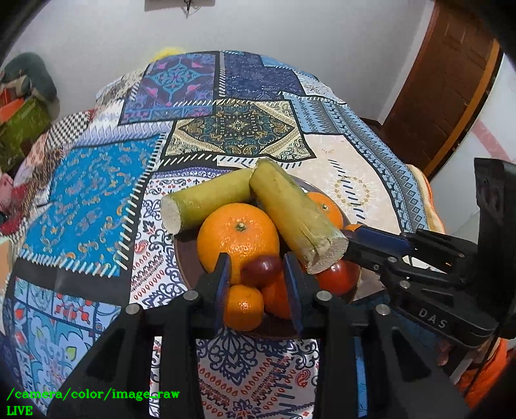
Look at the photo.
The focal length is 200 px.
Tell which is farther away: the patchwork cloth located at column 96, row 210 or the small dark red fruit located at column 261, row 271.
The patchwork cloth.
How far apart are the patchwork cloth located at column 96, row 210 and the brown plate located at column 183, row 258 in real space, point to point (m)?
Approx. 0.133 meters.
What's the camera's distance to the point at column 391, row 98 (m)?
Approx. 1.529 meters.
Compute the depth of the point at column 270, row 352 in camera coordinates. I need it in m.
Approx. 0.132 meters.
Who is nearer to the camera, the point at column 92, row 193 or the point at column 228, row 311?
The point at column 228, row 311.
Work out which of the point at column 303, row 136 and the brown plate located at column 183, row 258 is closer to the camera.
The brown plate located at column 183, row 258.
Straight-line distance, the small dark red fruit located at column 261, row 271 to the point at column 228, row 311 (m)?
Approx. 0.036 meters.
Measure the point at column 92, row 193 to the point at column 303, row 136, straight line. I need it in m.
Approx. 0.357 meters.
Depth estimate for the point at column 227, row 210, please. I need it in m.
Approx. 0.148 meters.
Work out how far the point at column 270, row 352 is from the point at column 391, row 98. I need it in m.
Approx. 2.393 meters.
